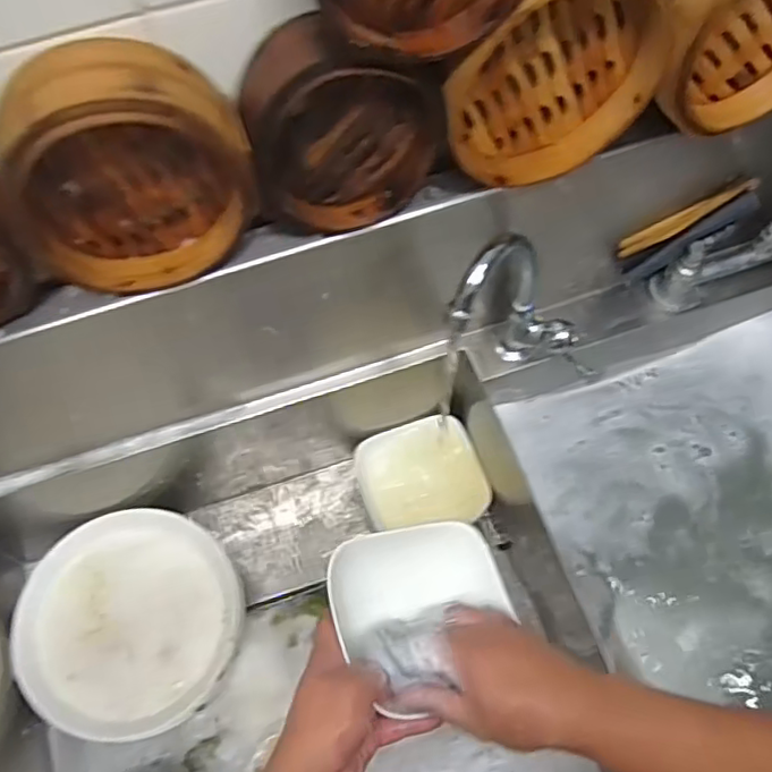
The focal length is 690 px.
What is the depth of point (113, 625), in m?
0.769
